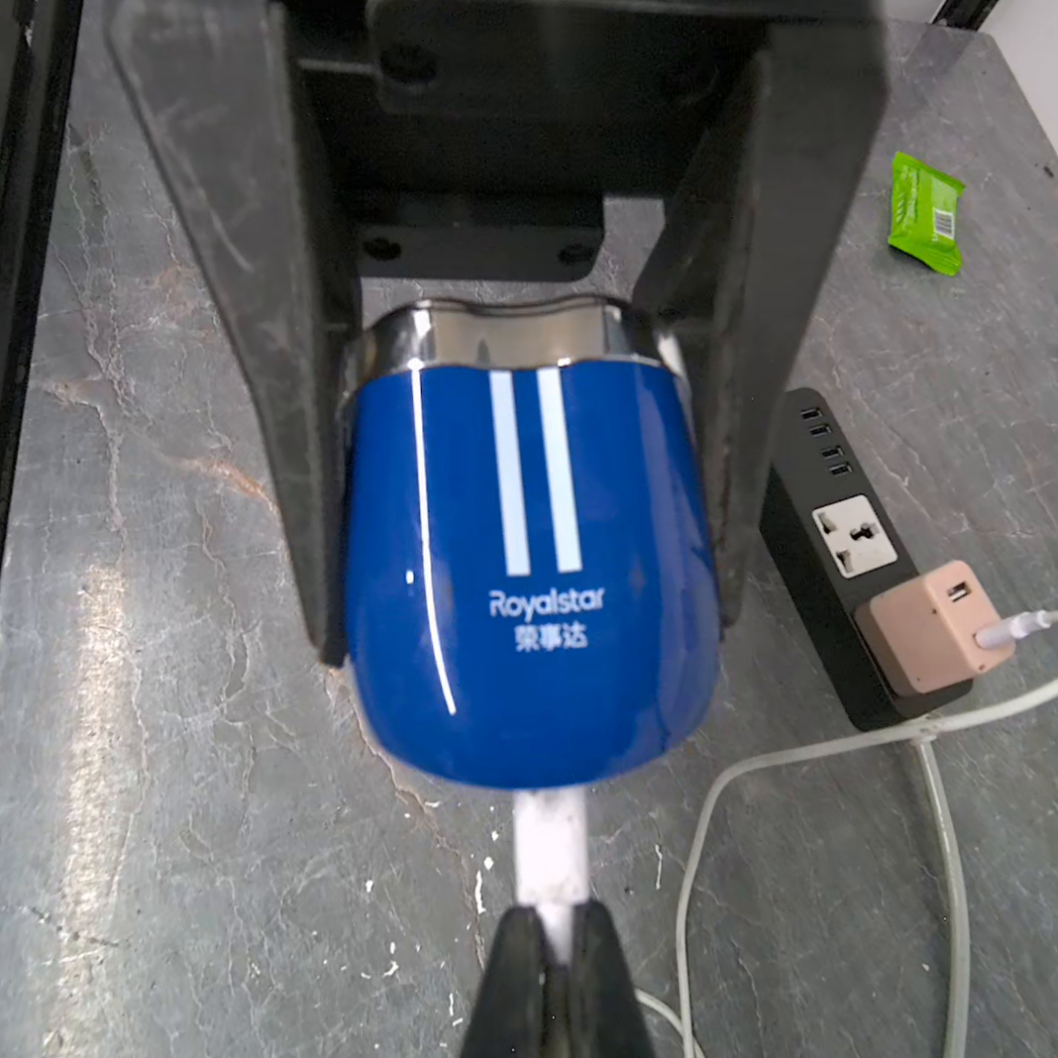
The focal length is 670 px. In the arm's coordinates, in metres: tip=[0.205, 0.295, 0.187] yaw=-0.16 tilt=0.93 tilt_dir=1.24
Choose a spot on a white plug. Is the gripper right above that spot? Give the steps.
White plug: at (551, 842)
Going straight down, the gripper lands at: (453, 911)
Gap right in the picture ~ -0.004 m
Gap up in the picture ~ 0.012 m
Picture right, in the arm's axes = (cos(yaw), sin(yaw)) = (cos(-0.16), sin(-0.16)) = (0.987, -0.159)
Picture up, in the arm's axes = (-sin(yaw), cos(yaw)) = (0.159, 0.987)
Move = gap right * picture right + gap up * picture up = -0.004 * (0.987, -0.159) + 0.012 * (0.159, 0.987) = (-0.002, 0.012) m
Target = tip + move = (0.205, 0.295) + (-0.002, 0.012) = (0.203, 0.307) m
Length of the move = sqrt((-0.002)**2 + 0.012**2) = 0.012 m
Lined up (within 0.02 m)? 0.012 < 0.02, so yes
